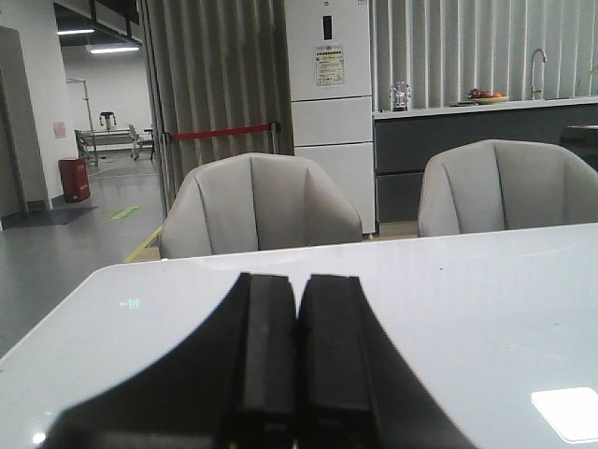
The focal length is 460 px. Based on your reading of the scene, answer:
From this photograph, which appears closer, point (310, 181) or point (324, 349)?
point (324, 349)

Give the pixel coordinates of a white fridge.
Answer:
[327,104]

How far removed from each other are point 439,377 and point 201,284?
42.9 cm

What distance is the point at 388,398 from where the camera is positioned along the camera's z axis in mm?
75

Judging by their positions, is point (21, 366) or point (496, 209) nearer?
point (21, 366)

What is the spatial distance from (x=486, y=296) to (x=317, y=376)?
2.065 feet

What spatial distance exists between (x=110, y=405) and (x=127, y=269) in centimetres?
86.5

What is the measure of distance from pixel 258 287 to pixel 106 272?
84.2 cm

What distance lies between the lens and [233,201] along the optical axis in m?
1.187

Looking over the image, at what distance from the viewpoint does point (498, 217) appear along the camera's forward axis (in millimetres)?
1130

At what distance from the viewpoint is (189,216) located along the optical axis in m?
1.107

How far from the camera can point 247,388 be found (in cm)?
7.7

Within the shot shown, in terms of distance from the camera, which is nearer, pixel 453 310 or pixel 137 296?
pixel 453 310

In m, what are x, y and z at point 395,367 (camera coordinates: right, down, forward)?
(0.017, 0.029, 0.083)

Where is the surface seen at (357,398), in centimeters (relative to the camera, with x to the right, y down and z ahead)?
(0.9, 3.1, 7.4)

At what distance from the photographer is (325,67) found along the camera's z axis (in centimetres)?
323.8

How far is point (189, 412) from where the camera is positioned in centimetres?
6.7

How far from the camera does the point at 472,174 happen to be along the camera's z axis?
1132 millimetres
